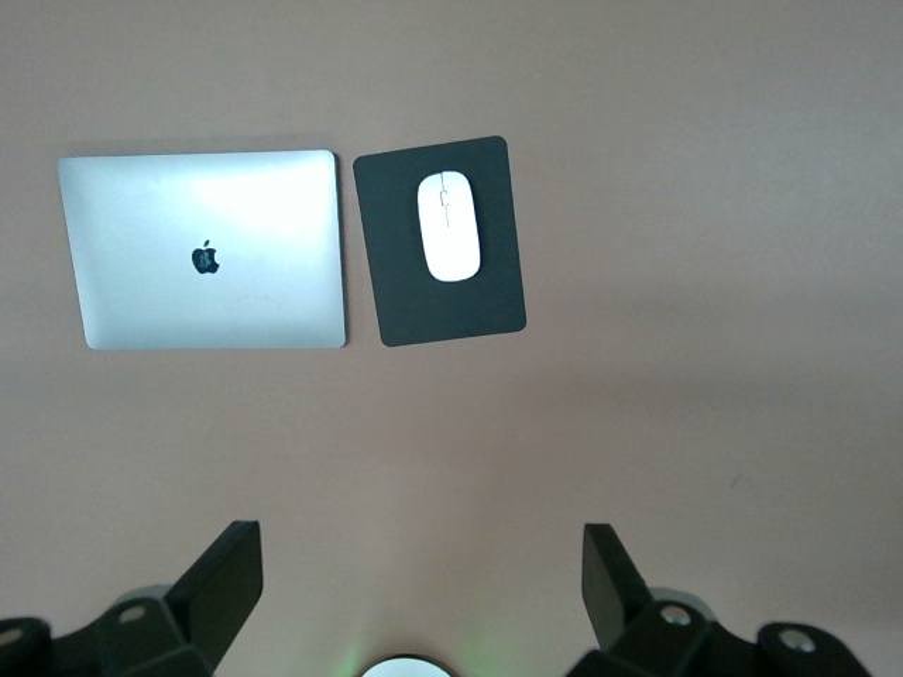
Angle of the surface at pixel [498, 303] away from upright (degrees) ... 90
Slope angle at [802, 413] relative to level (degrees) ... 0
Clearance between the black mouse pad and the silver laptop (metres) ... 0.018
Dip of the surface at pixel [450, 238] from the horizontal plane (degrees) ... 3
